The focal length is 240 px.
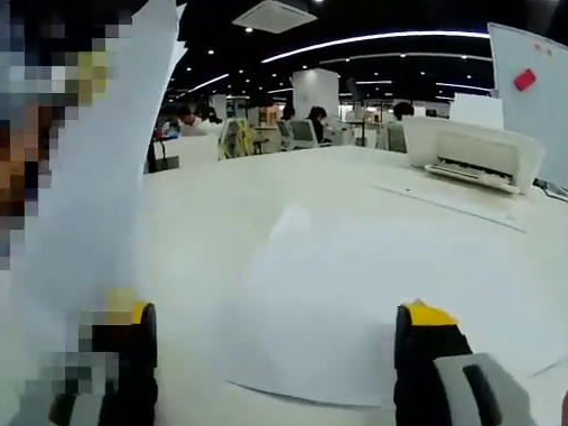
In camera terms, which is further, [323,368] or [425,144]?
[425,144]

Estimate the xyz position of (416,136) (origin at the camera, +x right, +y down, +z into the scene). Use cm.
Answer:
(36.6, -20.6, 55.1)

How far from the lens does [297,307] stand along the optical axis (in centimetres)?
14.3

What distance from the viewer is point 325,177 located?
0.47 meters

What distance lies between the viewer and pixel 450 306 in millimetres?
125

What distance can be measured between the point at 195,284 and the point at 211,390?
0.09 meters

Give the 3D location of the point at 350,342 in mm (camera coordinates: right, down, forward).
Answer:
(37, 72, 113)

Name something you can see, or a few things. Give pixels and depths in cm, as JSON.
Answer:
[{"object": "white printer", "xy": [471, 154], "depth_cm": 47.2}]

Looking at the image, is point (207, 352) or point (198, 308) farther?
point (198, 308)

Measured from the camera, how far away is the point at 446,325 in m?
0.07

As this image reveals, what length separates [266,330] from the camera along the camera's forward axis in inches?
4.91

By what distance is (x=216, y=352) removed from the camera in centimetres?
10.7

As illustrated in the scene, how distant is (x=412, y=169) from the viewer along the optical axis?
0.56 metres

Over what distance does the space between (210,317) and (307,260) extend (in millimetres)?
95

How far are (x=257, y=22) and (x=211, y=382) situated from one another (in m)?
3.90

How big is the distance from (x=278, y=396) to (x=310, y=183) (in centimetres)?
37.3

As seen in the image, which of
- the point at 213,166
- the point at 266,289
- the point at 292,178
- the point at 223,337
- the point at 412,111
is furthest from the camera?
the point at 412,111

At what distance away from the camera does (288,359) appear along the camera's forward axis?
4.14 inches
